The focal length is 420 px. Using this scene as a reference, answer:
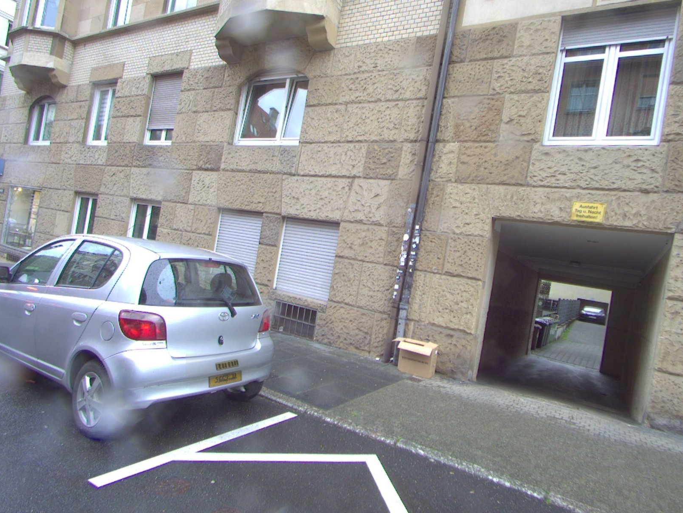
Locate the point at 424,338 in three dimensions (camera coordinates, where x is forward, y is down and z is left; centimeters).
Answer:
(645, 123, -129)

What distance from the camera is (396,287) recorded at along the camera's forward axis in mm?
6674

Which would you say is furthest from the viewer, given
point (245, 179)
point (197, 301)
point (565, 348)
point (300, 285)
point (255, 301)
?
point (565, 348)

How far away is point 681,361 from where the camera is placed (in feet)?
15.5

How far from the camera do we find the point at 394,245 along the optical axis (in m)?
6.91

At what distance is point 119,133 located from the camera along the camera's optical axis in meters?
11.9

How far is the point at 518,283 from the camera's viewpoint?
446 inches

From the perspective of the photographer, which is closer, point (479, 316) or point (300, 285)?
point (479, 316)

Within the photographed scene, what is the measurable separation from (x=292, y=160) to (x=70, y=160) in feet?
28.9

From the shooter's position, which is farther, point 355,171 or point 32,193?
point 32,193

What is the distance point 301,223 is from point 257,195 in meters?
1.26

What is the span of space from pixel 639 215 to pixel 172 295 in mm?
5415

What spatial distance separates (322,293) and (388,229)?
68.3 inches

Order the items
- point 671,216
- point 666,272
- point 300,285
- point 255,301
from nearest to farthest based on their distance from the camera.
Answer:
point 255,301 < point 671,216 < point 666,272 < point 300,285

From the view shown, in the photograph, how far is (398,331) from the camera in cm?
662

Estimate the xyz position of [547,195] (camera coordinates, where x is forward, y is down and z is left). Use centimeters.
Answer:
(570, -81, -285)

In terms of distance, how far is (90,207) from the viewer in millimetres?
12675

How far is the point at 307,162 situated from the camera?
8.14m

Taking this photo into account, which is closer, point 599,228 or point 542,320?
point 599,228

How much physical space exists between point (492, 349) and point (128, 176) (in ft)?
33.3

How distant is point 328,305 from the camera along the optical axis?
24.6 ft

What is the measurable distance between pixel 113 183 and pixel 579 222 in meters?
11.4

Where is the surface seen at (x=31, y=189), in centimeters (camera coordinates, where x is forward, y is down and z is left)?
(1458, -212, 1025)
